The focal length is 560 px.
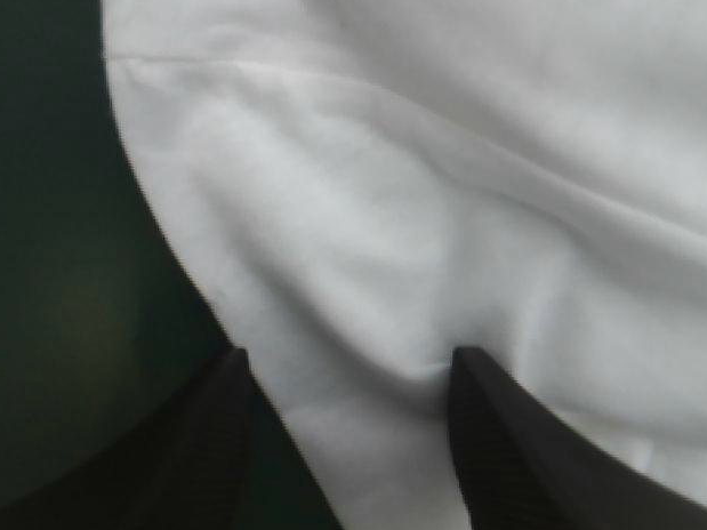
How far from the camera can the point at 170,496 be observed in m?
0.072

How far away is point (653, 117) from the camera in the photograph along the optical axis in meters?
0.116

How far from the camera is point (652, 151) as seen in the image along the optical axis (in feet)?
0.378

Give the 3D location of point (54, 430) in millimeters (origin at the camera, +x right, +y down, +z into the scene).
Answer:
(-68, 37, 131)

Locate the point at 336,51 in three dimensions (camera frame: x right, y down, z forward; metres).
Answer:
(-0.003, -0.043, 0.113)

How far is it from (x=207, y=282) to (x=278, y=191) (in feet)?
0.084

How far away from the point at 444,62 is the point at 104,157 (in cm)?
7.3

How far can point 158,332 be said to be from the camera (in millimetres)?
126

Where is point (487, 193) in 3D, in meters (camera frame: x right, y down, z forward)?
(0.029, -0.015, 0.121)

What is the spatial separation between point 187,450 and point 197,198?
0.182 ft

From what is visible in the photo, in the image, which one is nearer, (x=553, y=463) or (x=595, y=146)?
(x=553, y=463)

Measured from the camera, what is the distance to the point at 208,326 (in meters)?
0.126

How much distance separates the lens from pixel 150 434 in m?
0.083

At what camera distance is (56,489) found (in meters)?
0.069

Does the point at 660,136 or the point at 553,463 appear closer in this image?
the point at 553,463

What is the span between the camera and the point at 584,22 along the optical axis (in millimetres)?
112

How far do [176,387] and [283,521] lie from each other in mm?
41

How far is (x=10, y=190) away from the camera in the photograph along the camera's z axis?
0.395 ft

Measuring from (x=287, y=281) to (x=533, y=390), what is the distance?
2.37 inches

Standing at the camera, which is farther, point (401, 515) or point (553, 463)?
point (401, 515)

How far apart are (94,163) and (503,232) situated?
0.291 ft
